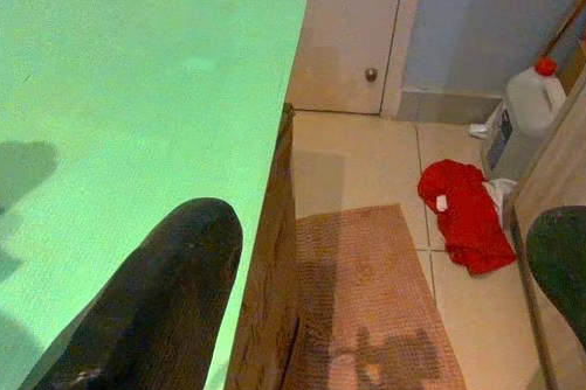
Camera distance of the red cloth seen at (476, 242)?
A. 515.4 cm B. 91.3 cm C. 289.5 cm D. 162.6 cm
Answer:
B. 91.3 cm
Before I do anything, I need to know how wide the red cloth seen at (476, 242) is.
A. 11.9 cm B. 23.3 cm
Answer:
A. 11.9 cm
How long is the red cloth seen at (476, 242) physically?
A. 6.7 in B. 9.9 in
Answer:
B. 9.9 in
